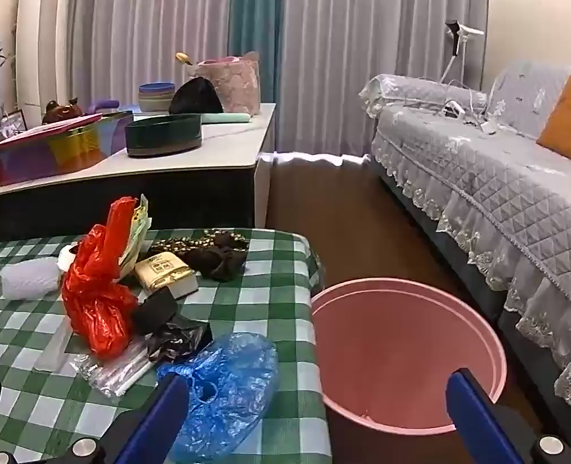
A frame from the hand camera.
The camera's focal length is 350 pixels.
How much distance separates the camera from the spot at pixel (340,119)? Reply in plain English. -> Estimated at 220.8 cm.
How much distance separates the camera from the spot at pixel (80,138)? Reply in plain English. -> Estimated at 50.5 cm.
How much distance separates the camera from the spot at pixel (336,334)? Reply in plain English. -> Estimated at 46.2 cm.
How much distance separates the camera from the spot at pixel (487,283)? Reply in plain English. -> Estimated at 67.9 cm.
How much distance separates the camera from the spot at pixel (126,59)? Reply in plain English. -> Estimated at 197.0 cm.
